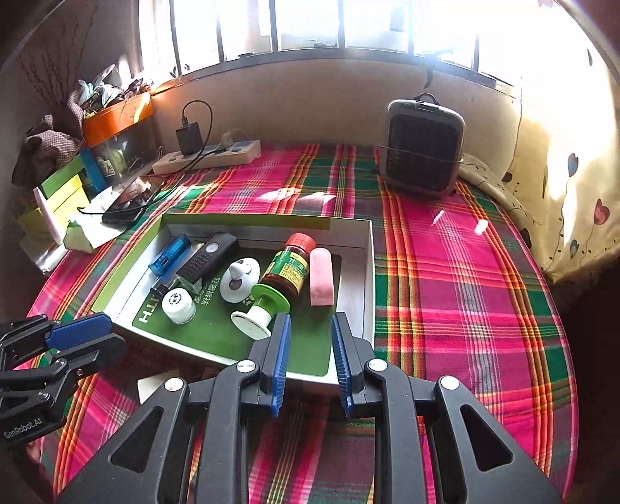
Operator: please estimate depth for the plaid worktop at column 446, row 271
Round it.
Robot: Roughly 21 centimetres.
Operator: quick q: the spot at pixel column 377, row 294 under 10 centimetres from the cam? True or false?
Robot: False.
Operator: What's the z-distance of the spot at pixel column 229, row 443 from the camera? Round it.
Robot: Roughly 5 centimetres.
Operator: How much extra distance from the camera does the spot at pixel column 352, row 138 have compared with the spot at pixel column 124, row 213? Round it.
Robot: Roughly 16 centimetres.
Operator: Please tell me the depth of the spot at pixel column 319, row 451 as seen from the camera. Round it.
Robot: Roughly 12 centimetres.
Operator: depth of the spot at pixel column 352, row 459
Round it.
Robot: Roughly 11 centimetres.
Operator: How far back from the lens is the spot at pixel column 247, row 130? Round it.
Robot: Roughly 50 centimetres.
